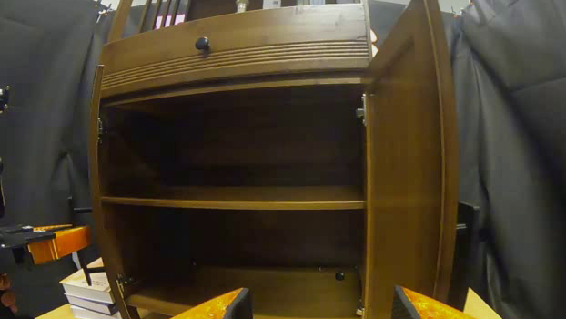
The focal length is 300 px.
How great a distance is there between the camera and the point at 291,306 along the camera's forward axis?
1.912ft

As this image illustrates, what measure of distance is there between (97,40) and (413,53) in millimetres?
1480

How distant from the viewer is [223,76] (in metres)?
0.481

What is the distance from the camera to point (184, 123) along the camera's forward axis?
87.3 cm

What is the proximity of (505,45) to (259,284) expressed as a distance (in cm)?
125.7

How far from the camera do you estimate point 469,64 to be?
1.102 m

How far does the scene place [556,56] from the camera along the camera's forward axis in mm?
506

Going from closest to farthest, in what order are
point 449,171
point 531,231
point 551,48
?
point 449,171, point 551,48, point 531,231

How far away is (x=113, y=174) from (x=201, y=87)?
1.050ft

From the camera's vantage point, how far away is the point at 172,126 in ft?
2.790

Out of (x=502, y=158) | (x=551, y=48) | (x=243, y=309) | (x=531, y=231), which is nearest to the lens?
(x=243, y=309)

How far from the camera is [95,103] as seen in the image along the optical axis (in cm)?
52.7

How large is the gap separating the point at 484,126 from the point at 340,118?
0.688 meters

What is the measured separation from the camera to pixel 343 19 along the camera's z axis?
17.86 inches

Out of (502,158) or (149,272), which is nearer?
(149,272)

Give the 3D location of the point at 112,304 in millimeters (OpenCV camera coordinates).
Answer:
(-458, 409, 574)

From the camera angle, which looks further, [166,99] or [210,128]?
[210,128]

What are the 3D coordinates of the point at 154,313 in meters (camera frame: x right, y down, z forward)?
(-0.367, 0.461, 0.637)

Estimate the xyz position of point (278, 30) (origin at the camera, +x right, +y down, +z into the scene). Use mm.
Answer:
(-14, -257, 472)

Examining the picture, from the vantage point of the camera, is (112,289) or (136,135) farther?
(136,135)

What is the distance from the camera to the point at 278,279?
0.766m

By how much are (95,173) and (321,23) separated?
0.558 meters

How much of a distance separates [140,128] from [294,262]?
637 mm
